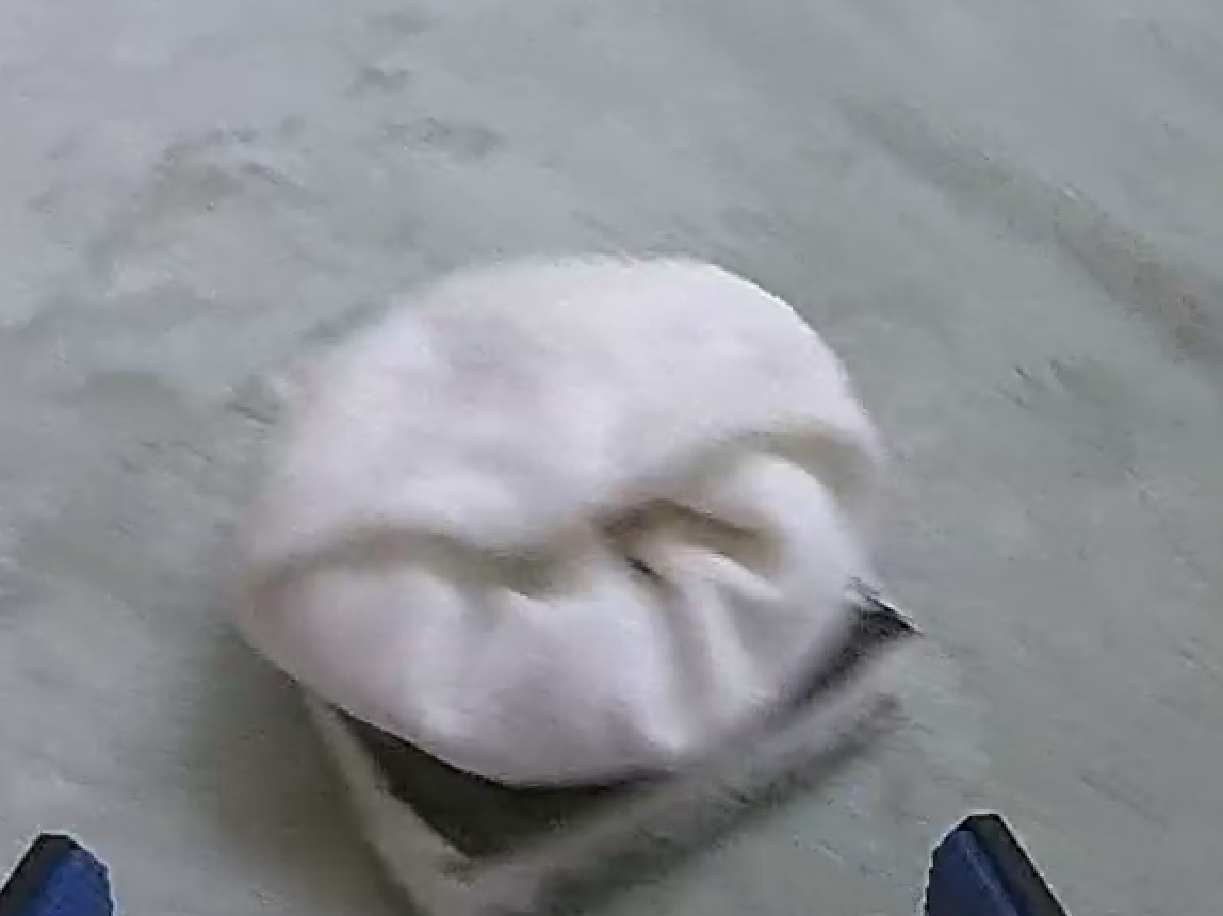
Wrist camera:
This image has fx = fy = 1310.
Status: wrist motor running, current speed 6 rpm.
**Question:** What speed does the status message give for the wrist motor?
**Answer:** The wrist motor's speed is 6 rpm.

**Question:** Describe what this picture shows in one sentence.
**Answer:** A bunched-up, soft-looking white item sits in or on a pale, dark-sided holder on a mottled grey-green surface, with two blue gripper tips at the bottom edge.

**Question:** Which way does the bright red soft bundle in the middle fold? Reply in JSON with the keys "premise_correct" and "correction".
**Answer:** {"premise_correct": false, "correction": "The soft bundle in the middle is white, not bright red."}

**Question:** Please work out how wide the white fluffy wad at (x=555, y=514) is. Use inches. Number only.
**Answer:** 2.7

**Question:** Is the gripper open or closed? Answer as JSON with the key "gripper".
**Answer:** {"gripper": "open"}

